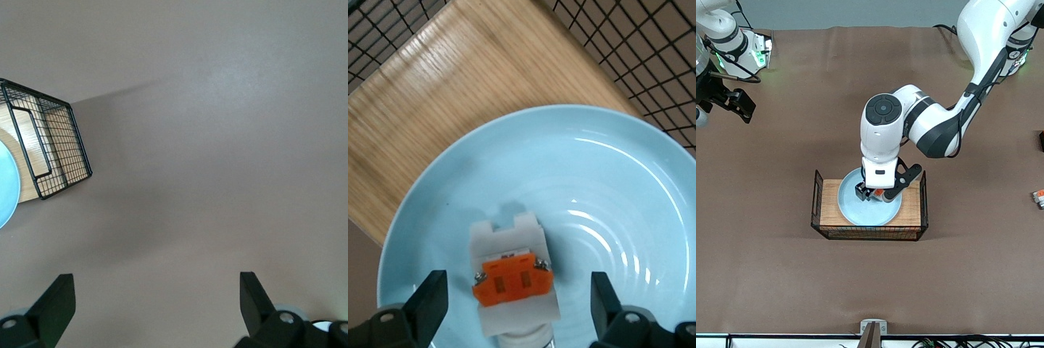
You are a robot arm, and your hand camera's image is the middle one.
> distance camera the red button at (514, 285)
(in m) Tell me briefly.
The depth is 0.134 metres.
